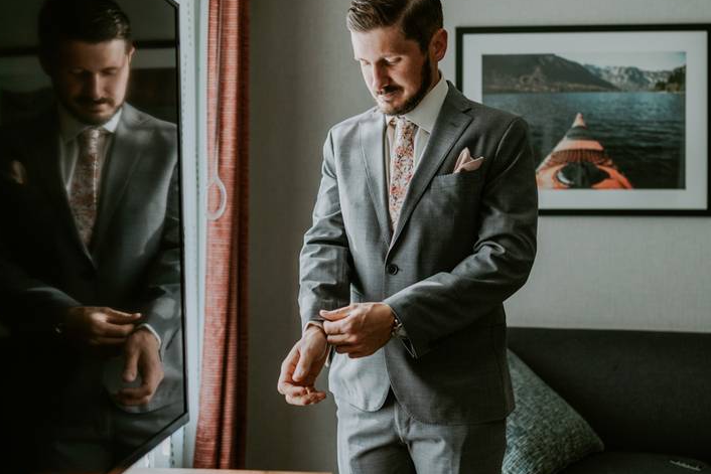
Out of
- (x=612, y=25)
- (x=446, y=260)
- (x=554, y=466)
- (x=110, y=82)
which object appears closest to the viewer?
(x=110, y=82)

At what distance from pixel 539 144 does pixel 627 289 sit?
0.69 m

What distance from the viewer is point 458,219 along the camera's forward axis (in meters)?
1.30

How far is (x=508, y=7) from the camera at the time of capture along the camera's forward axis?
2765mm

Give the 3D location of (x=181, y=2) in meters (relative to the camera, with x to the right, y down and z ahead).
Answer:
(-0.57, -0.77, 2.20)

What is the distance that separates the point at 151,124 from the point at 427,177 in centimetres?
53

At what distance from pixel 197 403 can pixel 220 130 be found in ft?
3.10

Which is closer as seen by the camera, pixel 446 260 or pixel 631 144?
pixel 446 260

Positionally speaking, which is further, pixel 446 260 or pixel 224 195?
pixel 224 195

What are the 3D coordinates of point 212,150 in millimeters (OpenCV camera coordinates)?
(-492, -299, 2324)

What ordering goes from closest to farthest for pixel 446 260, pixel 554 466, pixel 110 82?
pixel 110 82 < pixel 446 260 < pixel 554 466

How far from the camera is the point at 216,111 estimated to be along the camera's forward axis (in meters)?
2.33

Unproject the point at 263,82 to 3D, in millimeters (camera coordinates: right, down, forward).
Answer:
(-390, -656, 2850)

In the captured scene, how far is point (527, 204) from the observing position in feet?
4.31

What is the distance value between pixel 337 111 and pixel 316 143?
6.3 inches

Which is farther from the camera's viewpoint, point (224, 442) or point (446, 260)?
point (224, 442)

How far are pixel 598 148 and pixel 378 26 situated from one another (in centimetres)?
179

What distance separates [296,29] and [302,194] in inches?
27.3

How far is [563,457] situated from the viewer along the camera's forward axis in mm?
2158

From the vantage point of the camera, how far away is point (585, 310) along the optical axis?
2.79 metres

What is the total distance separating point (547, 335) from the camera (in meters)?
2.62

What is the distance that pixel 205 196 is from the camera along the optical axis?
2.41 meters

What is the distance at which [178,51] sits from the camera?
1.49 m
